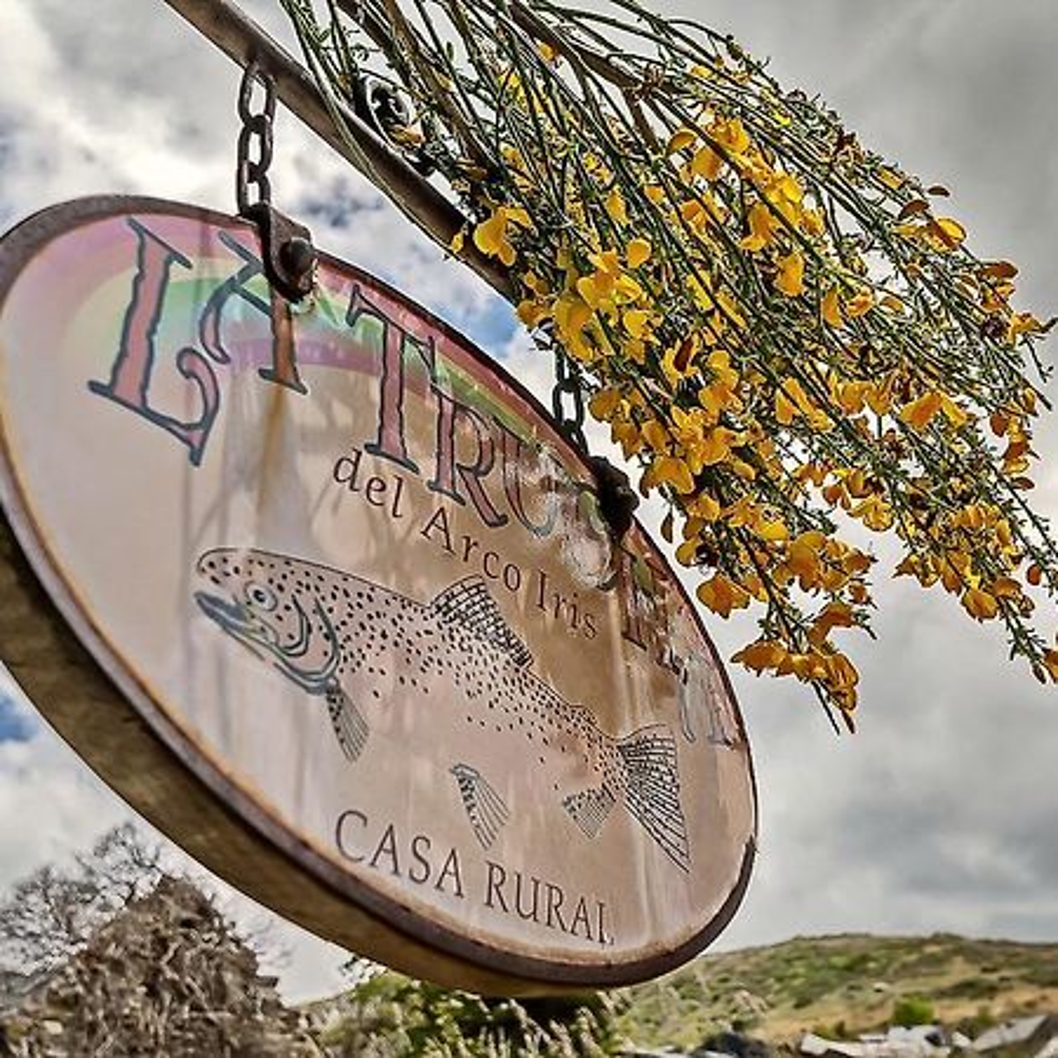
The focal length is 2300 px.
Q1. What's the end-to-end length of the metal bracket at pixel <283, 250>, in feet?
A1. 0.3 ft

